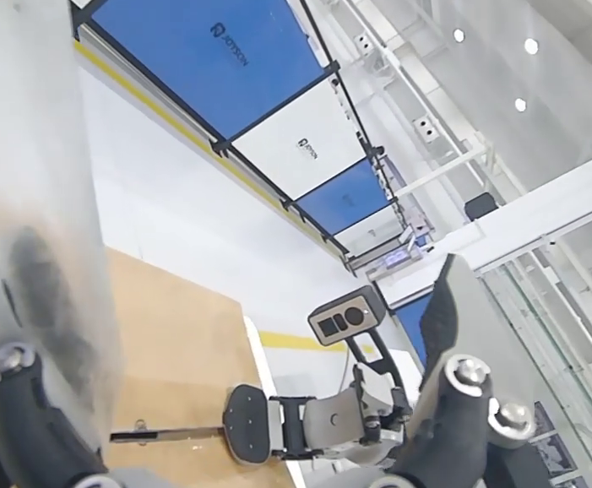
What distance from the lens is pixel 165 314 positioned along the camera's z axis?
0.945 feet

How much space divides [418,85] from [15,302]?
24.055 feet

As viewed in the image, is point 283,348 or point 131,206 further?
point 283,348

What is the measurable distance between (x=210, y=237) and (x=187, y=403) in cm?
216.4

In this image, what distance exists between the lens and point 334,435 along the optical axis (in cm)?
31.3

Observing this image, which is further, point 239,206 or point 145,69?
point 239,206

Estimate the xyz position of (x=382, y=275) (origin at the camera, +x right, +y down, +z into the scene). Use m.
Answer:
(1.284, 0.476, 6.285)

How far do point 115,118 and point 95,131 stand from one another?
26.8 cm

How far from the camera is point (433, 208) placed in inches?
255.09

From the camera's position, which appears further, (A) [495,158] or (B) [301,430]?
(A) [495,158]

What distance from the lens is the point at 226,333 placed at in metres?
0.36

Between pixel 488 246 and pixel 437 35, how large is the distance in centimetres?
360.8

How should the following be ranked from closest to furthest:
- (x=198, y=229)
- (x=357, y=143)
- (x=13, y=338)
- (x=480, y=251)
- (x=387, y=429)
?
(x=13, y=338) < (x=387, y=429) < (x=198, y=229) < (x=357, y=143) < (x=480, y=251)

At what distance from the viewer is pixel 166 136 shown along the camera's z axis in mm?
2481

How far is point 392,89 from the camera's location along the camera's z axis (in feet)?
21.62

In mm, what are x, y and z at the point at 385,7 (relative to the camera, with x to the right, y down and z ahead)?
(1466, -3901, 6702)

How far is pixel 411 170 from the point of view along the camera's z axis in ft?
21.45

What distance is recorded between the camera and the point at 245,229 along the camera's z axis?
2997 mm

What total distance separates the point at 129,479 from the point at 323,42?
306.5 centimetres

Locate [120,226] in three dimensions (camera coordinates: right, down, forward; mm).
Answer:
(-731, -73, 1611)

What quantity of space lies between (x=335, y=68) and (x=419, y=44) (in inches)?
179.74

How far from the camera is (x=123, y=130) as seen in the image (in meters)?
2.02

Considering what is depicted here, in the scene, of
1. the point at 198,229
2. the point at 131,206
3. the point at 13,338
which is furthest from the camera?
the point at 198,229
